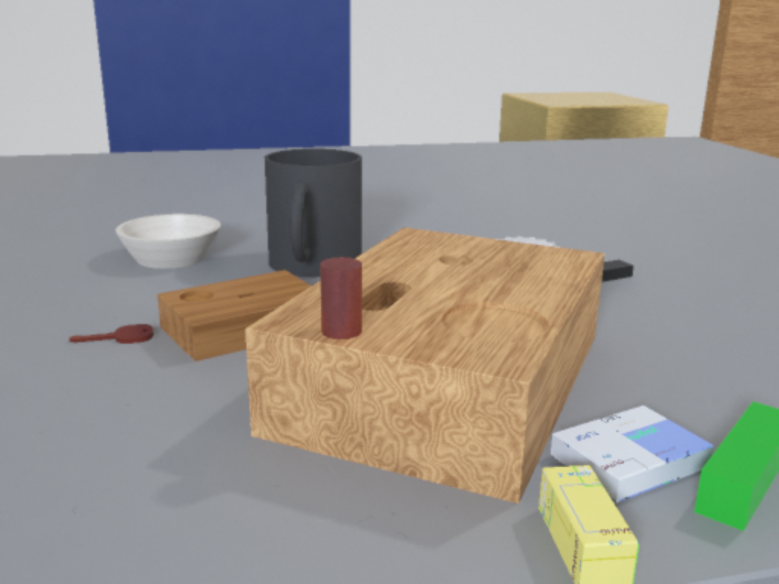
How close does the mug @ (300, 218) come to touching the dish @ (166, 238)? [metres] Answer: 0.04 metres
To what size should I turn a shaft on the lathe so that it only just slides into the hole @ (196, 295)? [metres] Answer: 0.02 metres
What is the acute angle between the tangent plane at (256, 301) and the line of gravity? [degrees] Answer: 89 degrees
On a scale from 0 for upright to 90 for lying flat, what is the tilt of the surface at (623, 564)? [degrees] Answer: 0 degrees
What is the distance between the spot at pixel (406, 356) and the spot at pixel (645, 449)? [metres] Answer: 0.12 metres
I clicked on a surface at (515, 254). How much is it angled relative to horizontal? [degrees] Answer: 0 degrees
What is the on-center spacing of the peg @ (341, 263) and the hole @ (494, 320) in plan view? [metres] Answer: 0.08 metres
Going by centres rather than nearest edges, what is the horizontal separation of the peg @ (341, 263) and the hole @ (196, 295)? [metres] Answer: 0.18 metres
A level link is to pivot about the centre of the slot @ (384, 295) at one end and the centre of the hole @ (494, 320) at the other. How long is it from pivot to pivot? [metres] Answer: 0.07 metres
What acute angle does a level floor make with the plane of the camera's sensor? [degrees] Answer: 70 degrees
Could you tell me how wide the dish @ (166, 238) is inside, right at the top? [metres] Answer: 0.08 metres
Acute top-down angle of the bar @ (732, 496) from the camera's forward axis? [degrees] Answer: 38 degrees
